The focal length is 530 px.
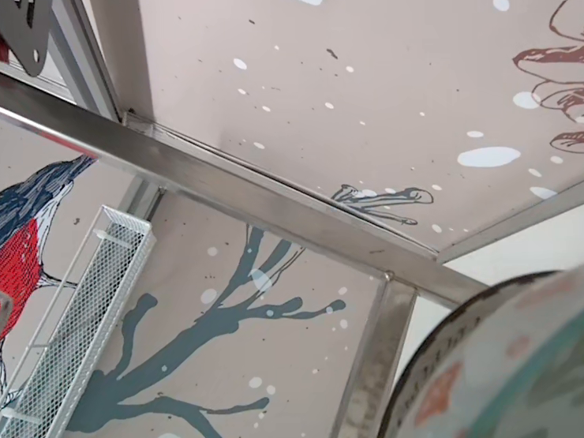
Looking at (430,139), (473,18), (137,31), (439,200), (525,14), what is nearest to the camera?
(525,14)

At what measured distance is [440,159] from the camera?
18.80 inches

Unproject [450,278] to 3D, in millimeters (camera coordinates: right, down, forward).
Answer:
(62, 21, 199)

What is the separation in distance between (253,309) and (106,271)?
172mm

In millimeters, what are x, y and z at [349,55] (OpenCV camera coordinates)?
(47, -119, 406)

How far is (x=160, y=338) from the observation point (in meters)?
0.663

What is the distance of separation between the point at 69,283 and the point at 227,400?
22.2 cm

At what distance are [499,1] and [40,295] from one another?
577mm

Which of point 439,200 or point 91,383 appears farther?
point 91,383

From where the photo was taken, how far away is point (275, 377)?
666 millimetres

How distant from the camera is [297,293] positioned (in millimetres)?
690

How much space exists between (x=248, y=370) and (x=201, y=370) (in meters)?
0.054

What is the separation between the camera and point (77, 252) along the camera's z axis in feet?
2.200

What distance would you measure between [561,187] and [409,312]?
0.300 metres

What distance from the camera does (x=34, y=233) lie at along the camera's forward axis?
67.1cm

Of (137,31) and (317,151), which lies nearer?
(137,31)

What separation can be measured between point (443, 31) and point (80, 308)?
0.476m

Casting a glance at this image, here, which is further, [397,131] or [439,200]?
[439,200]

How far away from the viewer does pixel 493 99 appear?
0.371 metres

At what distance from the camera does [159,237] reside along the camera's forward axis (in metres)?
0.688

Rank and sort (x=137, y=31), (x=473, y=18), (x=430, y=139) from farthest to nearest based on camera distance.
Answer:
(x=137, y=31), (x=430, y=139), (x=473, y=18)

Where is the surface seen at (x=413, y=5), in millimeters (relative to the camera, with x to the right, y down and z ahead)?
(80, -129, 330)

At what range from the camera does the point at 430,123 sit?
436 mm
